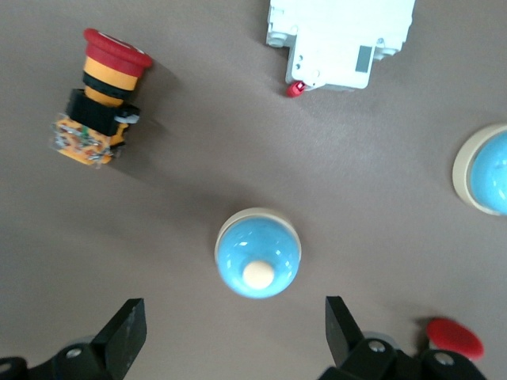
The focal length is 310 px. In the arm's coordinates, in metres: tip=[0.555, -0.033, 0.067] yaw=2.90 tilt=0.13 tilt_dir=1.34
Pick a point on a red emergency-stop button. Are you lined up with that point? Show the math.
Red emergency-stop button: pixel (99, 102)
Where the gripper would land: (238, 267)
Gap right in the image ≈ -0.082 m
Gap up in the image ≈ 0.106 m
Image right, in the arm's axes = (cos(yaw), sin(yaw)) = (cos(2.90), sin(2.90)) = (-0.971, 0.239)
Image up, in the arm's axes = (-sin(yaw), cos(yaw)) = (-0.239, -0.971)
Move = gap right · image right + gap up · image up = -0.082 · (-0.971, 0.239) + 0.106 · (-0.239, -0.971) = (0.054, -0.123) m
Goal = tip + move = (0.555, -0.033) + (0.054, -0.123) = (0.609, -0.156) m
Length of the move = √(0.054² + (-0.123)²) = 0.134 m
Lined up (within 0.02 m)? 0.134 ≥ 0.02, so no
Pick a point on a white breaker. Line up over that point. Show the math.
White breaker: pixel (341, 42)
Where the gripper would land: (238, 267)
Gap right in the image ≈ 0.060 m
Gap up in the image ≈ 0.136 m
Image right, in the arm's axes = (cos(yaw), sin(yaw)) = (cos(2.90), sin(2.90)) = (-0.971, 0.239)
Image up, in the arm's axes = (-sin(yaw), cos(yaw)) = (-0.239, -0.971)
Move = gap right · image right + gap up · image up = 0.060 · (-0.971, 0.239) + 0.136 · (-0.239, -0.971) = (-0.091, -0.118) m
Goal = tip + move = (0.555, -0.033) + (-0.091, -0.118) = (0.464, -0.151) m
Length of the move = √((-0.091)² + (-0.118)²) = 0.149 m
Already lined up (within 0.02 m)? 0.149 ≥ 0.02, so no
